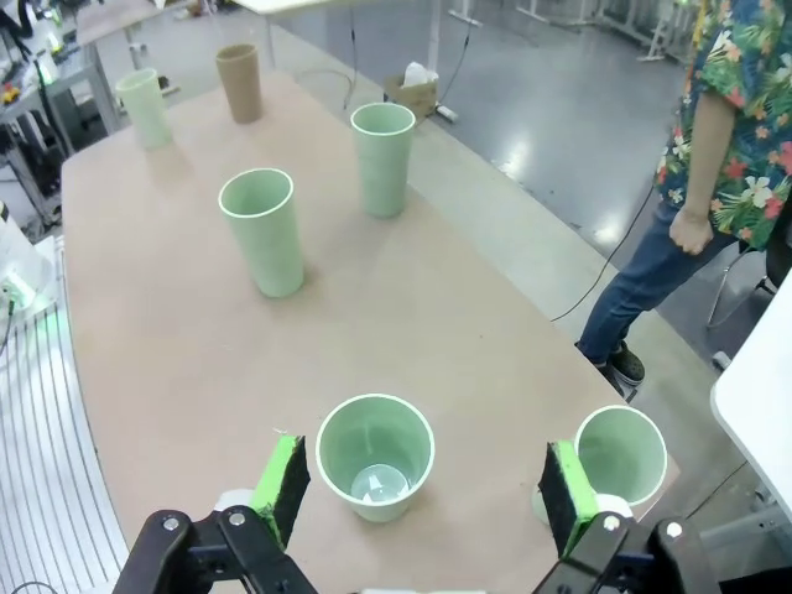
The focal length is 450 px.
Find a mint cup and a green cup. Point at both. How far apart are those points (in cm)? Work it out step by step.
Mint cup: at (620, 444), depth ≈ 35.5 cm
Green cup: at (267, 186), depth ≈ 52.3 cm
Offset across the image ≈ 45.4 cm
Depth offset = 52.3 - 35.5 = 16.8 cm
Distance = √(offset across the image² + depth offset²) = √(45.4² + 16.8²) = 48.4 cm
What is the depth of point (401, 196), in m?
0.669
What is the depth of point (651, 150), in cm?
242.7
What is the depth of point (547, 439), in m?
0.485
